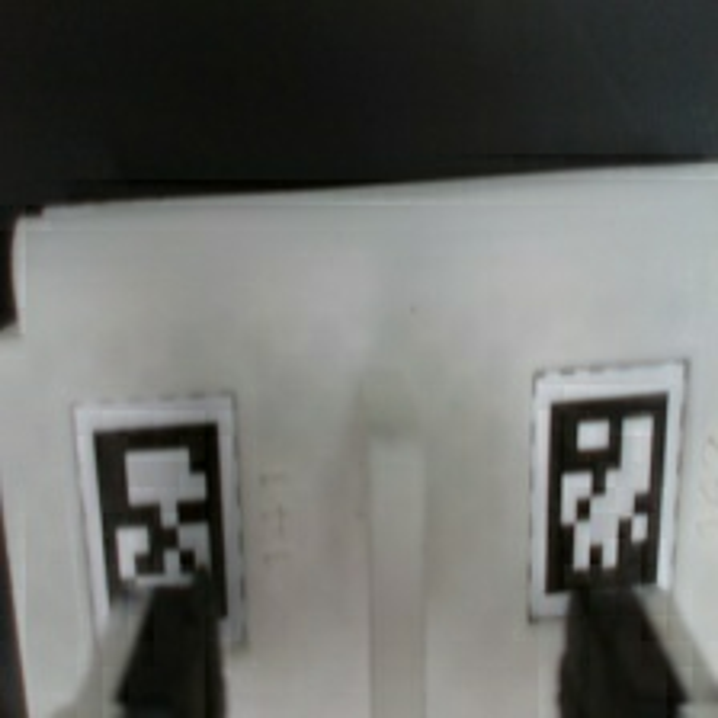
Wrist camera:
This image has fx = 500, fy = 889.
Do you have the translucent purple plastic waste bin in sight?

nope

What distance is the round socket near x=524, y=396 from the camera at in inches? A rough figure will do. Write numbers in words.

not found

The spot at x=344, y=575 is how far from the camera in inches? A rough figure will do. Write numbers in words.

four inches

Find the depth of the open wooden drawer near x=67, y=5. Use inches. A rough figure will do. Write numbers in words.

no open wooden drawer visible

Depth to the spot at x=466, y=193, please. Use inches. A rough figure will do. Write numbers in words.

three inches

